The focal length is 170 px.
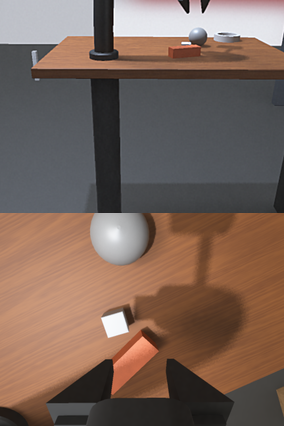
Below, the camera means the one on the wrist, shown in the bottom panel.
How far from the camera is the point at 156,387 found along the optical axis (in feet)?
0.966

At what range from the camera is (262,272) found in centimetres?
26.0

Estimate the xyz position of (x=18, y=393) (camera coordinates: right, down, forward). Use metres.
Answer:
(-0.200, 0.121, 0.275)

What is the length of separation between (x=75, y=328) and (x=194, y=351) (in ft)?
0.629

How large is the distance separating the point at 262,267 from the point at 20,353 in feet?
1.262

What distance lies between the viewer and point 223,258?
9.83 inches

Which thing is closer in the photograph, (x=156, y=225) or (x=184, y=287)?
(x=156, y=225)

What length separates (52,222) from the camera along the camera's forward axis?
22.0 cm

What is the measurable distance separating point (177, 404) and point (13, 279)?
0.262 meters

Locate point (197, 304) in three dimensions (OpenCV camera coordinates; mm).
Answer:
(85, -23, 263)

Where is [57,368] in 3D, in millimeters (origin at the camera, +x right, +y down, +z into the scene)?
(-133, 78, 270)

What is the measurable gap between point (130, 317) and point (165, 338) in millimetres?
64

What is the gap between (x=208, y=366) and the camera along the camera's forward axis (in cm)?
29.2

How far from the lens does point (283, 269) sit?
0.857ft

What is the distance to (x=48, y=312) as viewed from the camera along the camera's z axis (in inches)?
9.73

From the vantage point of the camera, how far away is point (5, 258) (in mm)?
225

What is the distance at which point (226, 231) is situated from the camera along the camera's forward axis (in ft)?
0.789

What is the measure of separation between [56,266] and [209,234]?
0.213 m

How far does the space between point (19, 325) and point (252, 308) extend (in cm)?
35.4
